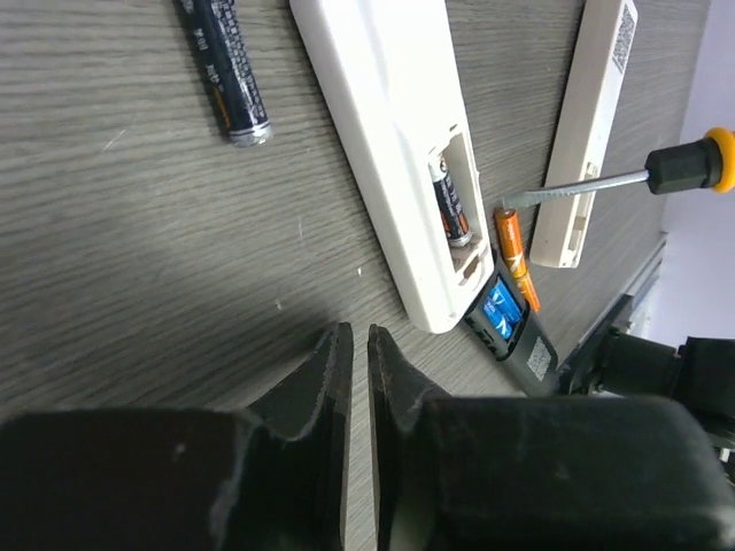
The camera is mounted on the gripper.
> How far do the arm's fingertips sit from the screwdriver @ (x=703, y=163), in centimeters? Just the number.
11.4
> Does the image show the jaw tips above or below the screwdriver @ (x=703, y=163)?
below
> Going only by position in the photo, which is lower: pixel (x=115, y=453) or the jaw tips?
pixel (x=115, y=453)
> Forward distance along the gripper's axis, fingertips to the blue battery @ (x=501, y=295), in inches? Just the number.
2.1
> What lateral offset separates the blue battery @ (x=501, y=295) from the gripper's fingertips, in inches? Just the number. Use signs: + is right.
+2.7
